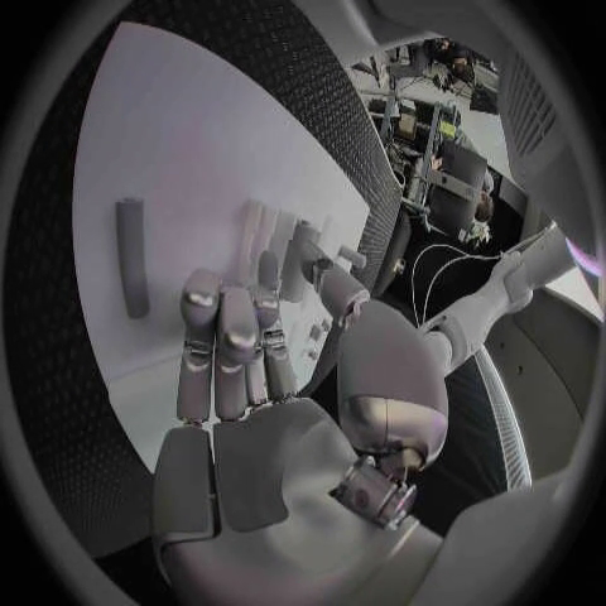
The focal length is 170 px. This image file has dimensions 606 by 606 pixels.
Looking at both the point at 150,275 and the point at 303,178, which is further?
the point at 303,178

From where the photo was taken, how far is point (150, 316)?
0.086 meters

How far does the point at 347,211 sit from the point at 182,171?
0.224 meters

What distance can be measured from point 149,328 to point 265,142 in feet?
0.440

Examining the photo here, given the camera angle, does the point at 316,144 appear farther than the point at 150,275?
Yes

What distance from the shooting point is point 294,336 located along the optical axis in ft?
0.847

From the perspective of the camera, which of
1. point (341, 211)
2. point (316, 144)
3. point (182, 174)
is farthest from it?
point (341, 211)

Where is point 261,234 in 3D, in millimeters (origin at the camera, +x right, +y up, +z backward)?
(-31, 46, -136)

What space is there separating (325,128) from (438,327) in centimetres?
39.6

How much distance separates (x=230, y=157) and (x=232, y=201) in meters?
0.025

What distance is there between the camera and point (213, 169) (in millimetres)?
85

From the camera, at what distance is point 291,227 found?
0.522 feet

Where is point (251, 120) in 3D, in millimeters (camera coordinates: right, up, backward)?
(-32, 99, -87)

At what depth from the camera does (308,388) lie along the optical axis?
482mm

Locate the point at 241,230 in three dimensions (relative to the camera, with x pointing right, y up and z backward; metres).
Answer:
(-0.043, 0.044, -0.120)

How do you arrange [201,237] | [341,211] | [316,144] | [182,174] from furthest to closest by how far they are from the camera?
1. [341,211]
2. [316,144]
3. [201,237]
4. [182,174]

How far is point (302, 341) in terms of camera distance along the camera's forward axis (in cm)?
29.0

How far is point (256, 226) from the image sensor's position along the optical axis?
0.421 ft

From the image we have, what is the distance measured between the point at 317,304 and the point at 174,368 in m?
0.213

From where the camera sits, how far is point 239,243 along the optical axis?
123mm

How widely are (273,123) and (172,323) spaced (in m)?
0.140

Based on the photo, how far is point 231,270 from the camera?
0.418 feet

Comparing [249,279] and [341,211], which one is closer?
[249,279]
